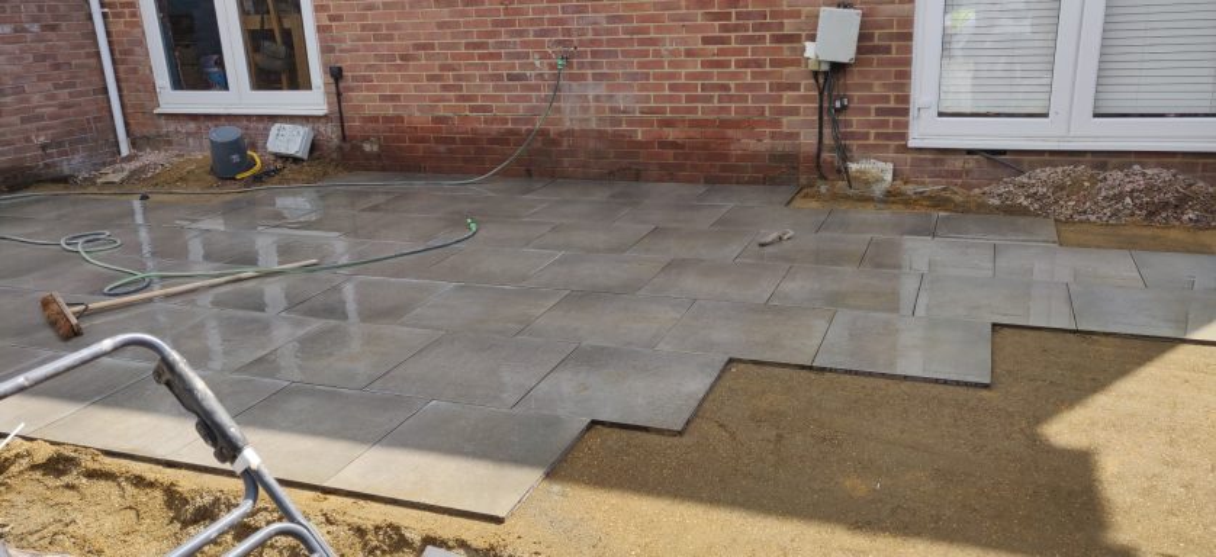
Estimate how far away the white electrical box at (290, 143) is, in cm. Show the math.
Opposite edges: (266, 141), (312, 141)
Physical size ≈ 37.1 cm
Size in the image = 312 − 266 = 46 px
Focal length ≈ 930 px
Depth = focal length × physical size ÷ size in the image = 930 × 37.1 ÷ 46 = 750.1 cm
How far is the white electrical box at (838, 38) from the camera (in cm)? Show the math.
Opposite edges: (837, 7), (837, 63)
Physical size ≈ 33.5 cm
Size in the image = 63 − 7 = 56 px
Depth = focal length × physical size ÷ size in the image = 930 × 33.5 ÷ 56 = 556.3 cm
